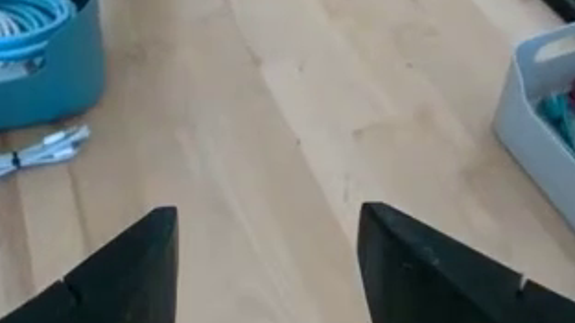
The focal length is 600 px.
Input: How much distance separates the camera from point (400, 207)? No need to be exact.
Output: About 19 inches from the camera.
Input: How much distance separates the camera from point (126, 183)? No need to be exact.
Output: About 19 inches from the camera.
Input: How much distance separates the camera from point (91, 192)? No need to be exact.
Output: About 19 inches from the camera.
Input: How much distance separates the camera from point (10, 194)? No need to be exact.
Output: About 19 inches from the camera.
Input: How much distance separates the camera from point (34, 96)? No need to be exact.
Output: About 19 inches from the camera.
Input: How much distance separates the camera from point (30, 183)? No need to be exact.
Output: About 19 inches from the camera.
